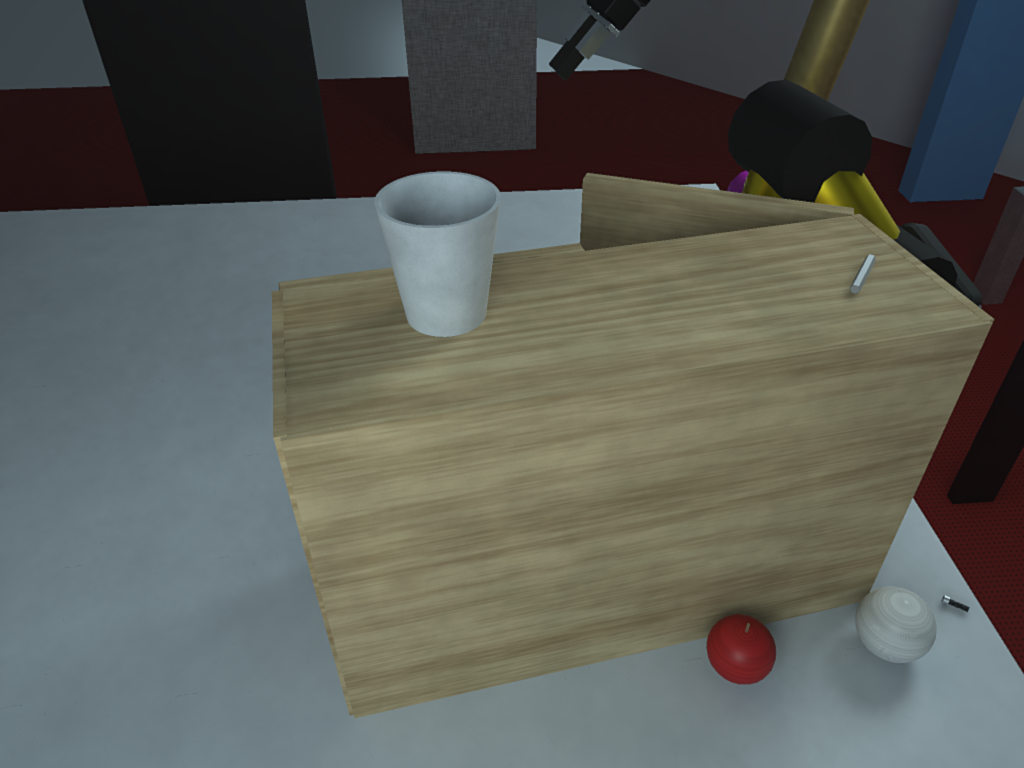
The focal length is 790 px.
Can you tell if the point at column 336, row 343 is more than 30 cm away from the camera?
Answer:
yes
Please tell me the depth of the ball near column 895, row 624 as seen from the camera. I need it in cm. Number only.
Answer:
68.7
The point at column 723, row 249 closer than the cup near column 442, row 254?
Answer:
no
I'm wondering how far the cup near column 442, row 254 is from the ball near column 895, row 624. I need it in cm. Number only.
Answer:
51.3
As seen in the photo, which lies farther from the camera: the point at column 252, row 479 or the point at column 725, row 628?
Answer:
point at column 252, row 479
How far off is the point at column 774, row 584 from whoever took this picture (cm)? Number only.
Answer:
71.5
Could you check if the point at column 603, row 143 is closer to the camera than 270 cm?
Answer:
no
